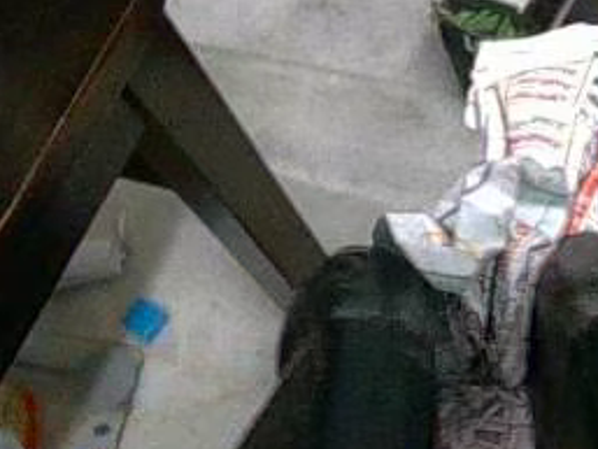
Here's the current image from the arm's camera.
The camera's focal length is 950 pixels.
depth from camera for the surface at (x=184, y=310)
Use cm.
~79.2cm
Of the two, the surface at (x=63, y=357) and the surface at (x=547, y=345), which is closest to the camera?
the surface at (x=547, y=345)
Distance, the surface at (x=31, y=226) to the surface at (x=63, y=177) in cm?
~2.3cm
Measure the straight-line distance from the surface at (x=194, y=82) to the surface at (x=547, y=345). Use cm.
~37.5cm
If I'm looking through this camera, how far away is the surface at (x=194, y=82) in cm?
~44.0cm
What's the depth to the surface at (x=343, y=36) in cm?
~85.3cm
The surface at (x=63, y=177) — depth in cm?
~36.9cm
